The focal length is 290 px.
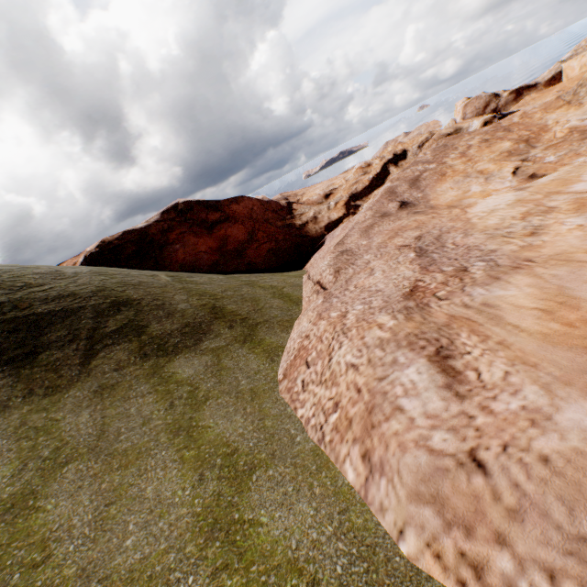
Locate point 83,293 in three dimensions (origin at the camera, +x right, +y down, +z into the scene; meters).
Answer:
(-9.35, -0.02, 13.04)

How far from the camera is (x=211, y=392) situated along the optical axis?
834cm

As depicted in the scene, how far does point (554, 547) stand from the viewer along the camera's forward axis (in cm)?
293

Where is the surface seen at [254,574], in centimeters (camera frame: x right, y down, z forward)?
(-50, 358, 373)

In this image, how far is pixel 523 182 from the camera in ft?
48.5

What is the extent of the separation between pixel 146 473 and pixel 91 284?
11181 mm

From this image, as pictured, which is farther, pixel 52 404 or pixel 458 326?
pixel 52 404

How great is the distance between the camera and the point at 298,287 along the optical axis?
1548 centimetres

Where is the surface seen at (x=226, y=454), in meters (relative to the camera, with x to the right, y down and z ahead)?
(-1.38, 3.30, 6.01)

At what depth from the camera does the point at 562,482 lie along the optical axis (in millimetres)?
3158

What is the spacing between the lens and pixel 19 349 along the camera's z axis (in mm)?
10062

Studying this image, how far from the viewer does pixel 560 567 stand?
2.85 meters

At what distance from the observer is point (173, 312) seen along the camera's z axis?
12570 millimetres

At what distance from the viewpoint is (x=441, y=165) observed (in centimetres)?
2122

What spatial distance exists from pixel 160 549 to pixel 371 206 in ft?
64.8

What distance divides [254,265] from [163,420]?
20361 millimetres

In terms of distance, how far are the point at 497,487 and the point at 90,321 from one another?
13.1 m

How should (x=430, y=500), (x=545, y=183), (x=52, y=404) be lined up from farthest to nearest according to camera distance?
(x=545, y=183) → (x=52, y=404) → (x=430, y=500)

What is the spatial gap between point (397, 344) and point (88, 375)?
9511mm

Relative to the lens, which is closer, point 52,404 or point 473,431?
point 473,431

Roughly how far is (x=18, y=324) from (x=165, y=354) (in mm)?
5791

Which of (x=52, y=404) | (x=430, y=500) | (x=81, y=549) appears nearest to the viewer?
(x=430, y=500)

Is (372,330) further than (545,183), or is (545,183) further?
(545,183)
